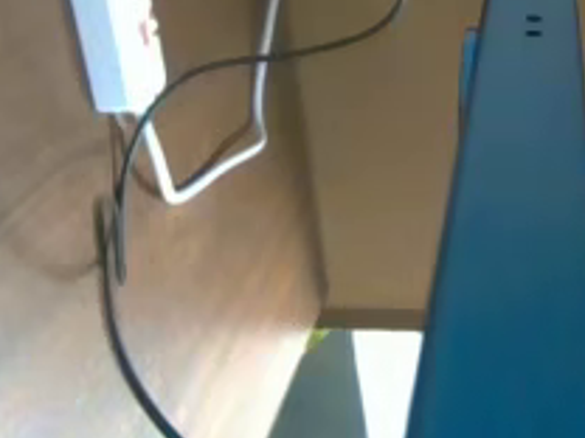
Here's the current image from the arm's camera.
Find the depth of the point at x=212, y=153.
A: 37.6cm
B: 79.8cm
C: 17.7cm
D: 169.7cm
B
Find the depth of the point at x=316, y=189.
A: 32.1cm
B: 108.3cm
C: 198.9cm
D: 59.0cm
B
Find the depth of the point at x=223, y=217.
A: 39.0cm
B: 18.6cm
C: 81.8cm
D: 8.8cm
C
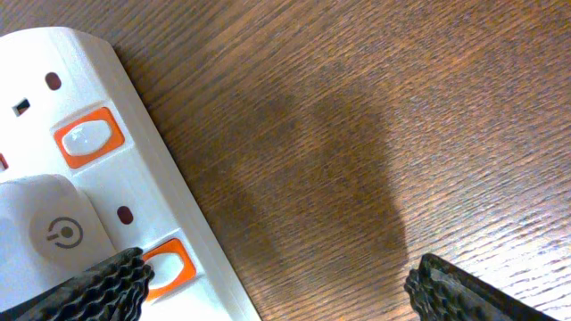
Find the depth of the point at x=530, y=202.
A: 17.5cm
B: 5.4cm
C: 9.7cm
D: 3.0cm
C
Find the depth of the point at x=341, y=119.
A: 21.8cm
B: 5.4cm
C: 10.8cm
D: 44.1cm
C
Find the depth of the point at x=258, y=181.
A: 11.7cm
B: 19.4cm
A
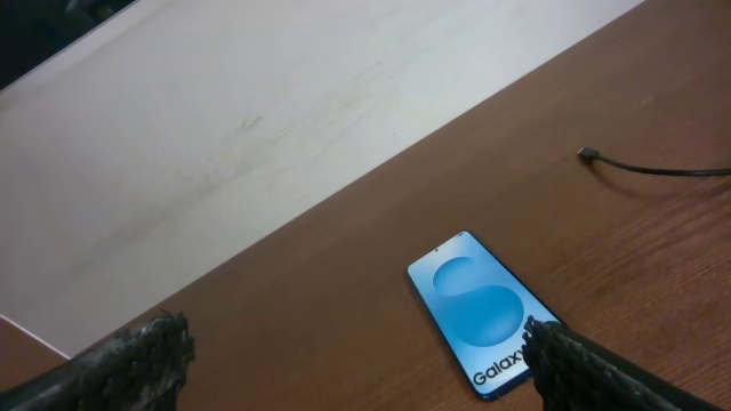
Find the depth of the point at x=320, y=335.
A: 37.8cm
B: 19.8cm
A
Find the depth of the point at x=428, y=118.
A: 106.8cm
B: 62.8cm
B
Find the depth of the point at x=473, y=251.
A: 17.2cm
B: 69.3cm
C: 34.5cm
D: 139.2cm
C
